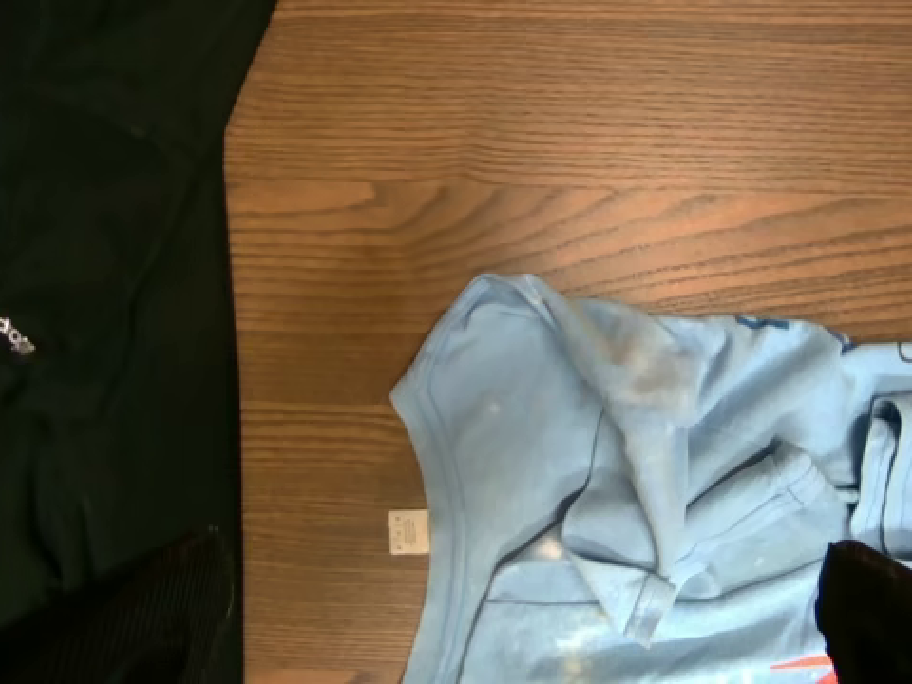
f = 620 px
If this photo were mirrored side-to-side, on which side of centre would the T-shirt seen at (660,449) be: left or right?
[a] right
[b] left
b
Would the NumPy slice img[:, :img.shape[1] // 2] include the part of the T-shirt seen at (660,449)?
[a] yes
[b] no
b
